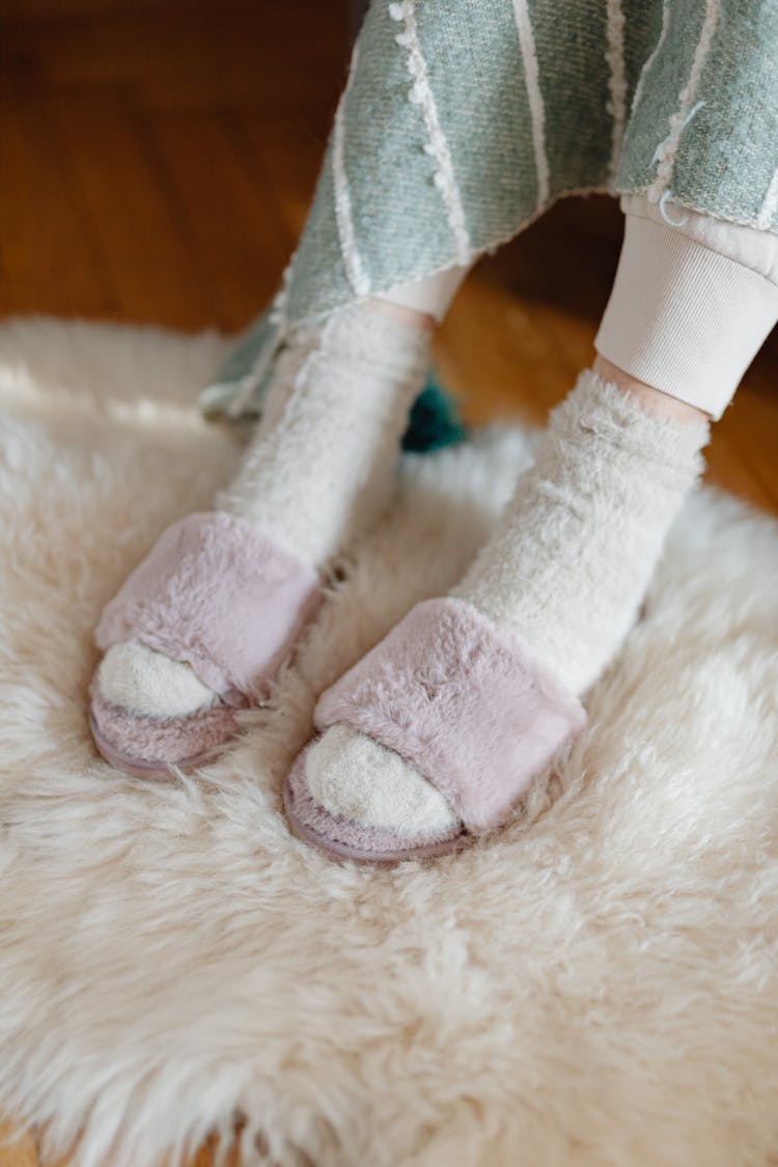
Depth to the teal tassel, please.
Options: 45 in | 84 in | 24 in
45 in
Depth to the pink fuzzy slipper at pixel <440, 729>, please.
Options: 107 in | 33 in | 59 in
33 in
Depth to the fuzzy white sock at pixel <547, 575>, please.
Options: 8 in | 16 in | 72 in | 34 in
34 in
Depth to point <705, 633>, please.
Options: 38 in | 13 in | 22 in | 65 in
38 in
